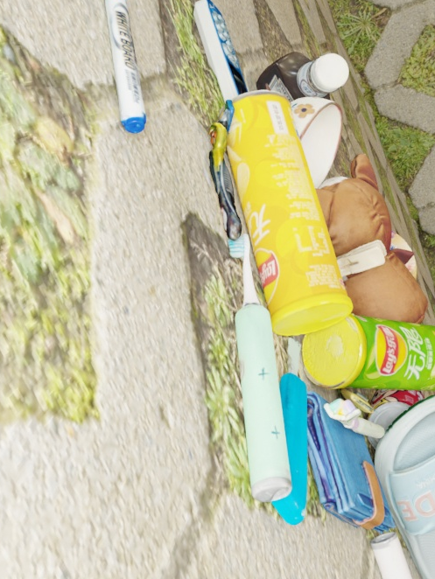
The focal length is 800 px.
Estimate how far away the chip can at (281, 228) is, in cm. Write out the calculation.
Edge pixels: (244, 93), (318, 330)
Real span parallel to the image plane ≈ 21.9 cm
Span in the image = √((318 - 244)² + (330 - 93)²) = 248 px
Distance from the camera = focal length · real span / span in the image = 800 · 21.9 / 248 = 70.6 cm
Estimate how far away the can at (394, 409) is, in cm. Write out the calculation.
Edge pixels: (370, 442), (422, 392)
Real span parallel to the image plane ≈ 8.3 cm
Span in the image = √((422 - 370)² + (442 - 392)²) = 72 px
Distance from the camera = focal length · real span / span in the image = 800 · 8.3 / 72 = 92.2 cm
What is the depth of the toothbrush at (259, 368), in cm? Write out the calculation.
Edge pixels: (245, 234), (272, 501)
Real span parallel to the image plane ≈ 19.1 cm
Span in the image = √((272 - 245)² + (501 - 234)²) = 268 px
Distance from the camera = focal length · real span / span in the image = 800 · 19.1 / 268 = 57.0 cm
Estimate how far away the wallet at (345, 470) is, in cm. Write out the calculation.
Edge pixels: (318, 395), (362, 527)
Real span parallel to the image plane ≈ 11.9 cm
Span in the image = √((362 - 318)² + (527 - 395)²) = 139 px
Distance from the camera = focal length · real span / span in the image = 800 · 11.9 / 139 = 68.5 cm
